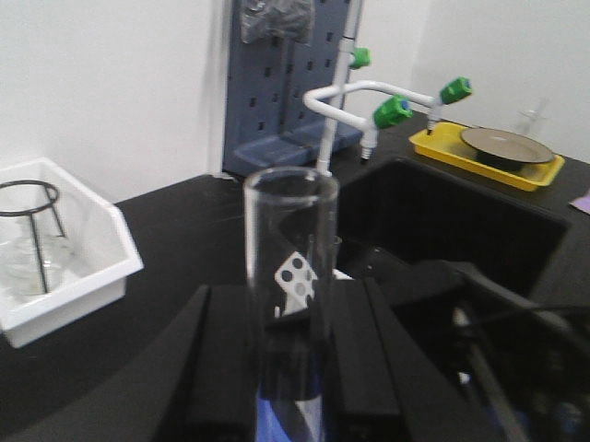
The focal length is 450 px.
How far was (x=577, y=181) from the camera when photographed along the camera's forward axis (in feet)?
3.588

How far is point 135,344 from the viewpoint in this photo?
519mm

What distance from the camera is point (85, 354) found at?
49.9cm

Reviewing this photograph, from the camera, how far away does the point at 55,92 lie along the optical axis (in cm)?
62.9

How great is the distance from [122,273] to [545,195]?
898mm

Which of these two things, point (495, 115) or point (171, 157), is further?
point (495, 115)

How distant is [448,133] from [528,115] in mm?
215

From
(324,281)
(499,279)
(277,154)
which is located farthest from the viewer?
(499,279)

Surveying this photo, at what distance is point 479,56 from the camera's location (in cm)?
132.6

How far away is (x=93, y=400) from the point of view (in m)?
0.072

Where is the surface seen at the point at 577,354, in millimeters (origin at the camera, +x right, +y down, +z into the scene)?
(137, 73, 212)

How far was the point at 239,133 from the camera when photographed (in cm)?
90.7

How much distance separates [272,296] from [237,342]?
1.2 cm

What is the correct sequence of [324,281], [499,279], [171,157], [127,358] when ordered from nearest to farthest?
[324,281] < [127,358] < [171,157] < [499,279]

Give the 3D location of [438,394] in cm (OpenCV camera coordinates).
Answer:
(2.6, 3.3, 7.7)

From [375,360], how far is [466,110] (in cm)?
145.2

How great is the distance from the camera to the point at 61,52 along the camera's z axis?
2.013 feet

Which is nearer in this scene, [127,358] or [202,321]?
[202,321]

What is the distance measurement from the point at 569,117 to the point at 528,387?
121.0 cm

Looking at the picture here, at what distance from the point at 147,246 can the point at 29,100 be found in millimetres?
253

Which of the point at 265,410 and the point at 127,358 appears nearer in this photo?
the point at 265,410

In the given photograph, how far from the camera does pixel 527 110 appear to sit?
50.22 inches

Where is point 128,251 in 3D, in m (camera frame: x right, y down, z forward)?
(-0.186, 0.063, 0.544)
